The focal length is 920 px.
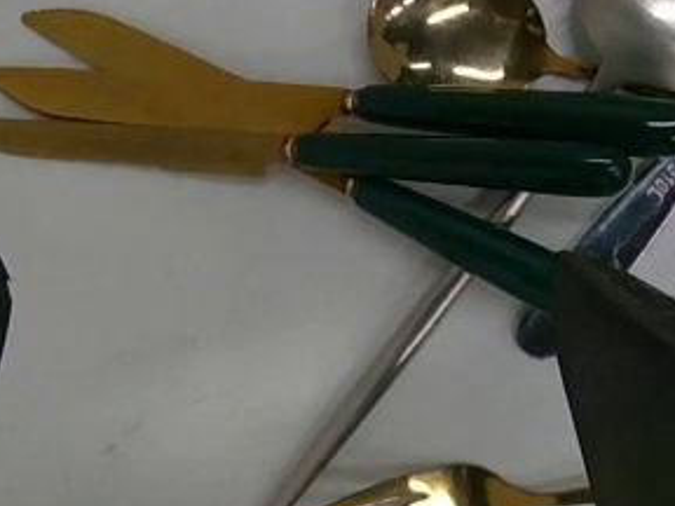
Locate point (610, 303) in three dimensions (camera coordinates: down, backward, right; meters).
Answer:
(0.006, -0.123, 0.036)

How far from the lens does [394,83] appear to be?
23.5 cm

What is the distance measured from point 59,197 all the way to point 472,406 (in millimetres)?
132

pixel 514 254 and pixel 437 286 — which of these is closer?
pixel 514 254

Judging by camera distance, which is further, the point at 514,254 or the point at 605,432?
the point at 514,254

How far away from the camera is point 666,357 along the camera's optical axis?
104 mm

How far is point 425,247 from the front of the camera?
0.767 feet

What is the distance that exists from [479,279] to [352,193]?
0.138 feet

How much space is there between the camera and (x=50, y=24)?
26.4 cm

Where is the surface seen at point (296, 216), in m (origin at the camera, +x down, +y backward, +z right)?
(-0.010, -0.255, -0.012)

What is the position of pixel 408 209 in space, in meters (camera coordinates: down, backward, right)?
(-0.011, -0.230, 0.018)

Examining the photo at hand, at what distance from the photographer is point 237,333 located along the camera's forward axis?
0.855 feet

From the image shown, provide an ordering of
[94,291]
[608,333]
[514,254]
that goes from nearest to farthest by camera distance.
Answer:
[608,333] < [514,254] < [94,291]

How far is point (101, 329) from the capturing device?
26.8cm

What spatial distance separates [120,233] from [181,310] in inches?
1.13

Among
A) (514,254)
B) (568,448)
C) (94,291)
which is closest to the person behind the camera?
(514,254)

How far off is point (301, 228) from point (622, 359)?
14.5 cm

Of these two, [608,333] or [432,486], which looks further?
[432,486]

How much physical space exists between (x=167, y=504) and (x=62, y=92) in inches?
4.84

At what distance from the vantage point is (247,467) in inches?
10.35

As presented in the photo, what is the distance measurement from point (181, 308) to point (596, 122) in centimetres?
12.4

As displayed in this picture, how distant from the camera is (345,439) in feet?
0.84

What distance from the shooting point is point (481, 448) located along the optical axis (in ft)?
0.82
